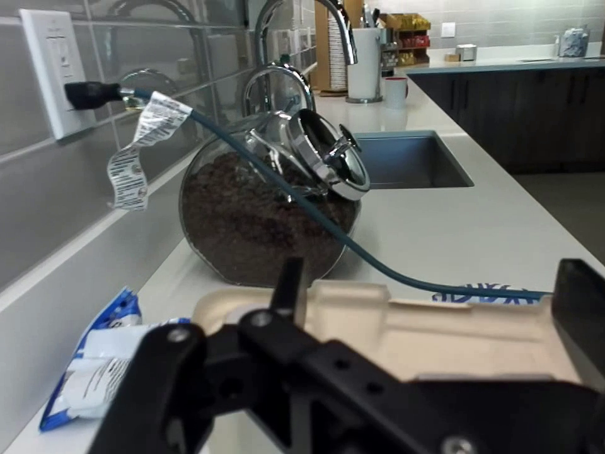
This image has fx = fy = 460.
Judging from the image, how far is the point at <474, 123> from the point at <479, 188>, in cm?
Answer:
278.6
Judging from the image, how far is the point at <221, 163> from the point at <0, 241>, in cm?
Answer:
22.0
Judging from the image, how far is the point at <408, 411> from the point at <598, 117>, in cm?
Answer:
400.4
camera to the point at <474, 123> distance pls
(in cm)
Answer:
338.4
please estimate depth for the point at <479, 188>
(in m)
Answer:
0.863
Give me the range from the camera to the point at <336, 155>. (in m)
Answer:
0.521
